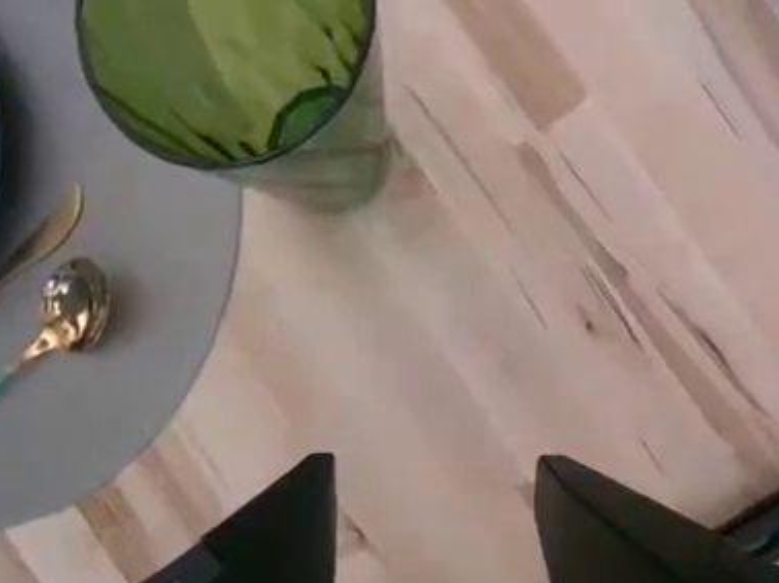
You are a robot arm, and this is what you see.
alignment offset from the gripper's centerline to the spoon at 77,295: Left by 17 cm, down by 3 cm.
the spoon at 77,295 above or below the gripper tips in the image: Above.
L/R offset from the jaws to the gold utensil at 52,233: Left by 19 cm.
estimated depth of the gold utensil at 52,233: 37 cm.
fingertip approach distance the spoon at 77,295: 24 cm.
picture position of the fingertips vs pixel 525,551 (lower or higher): Higher.
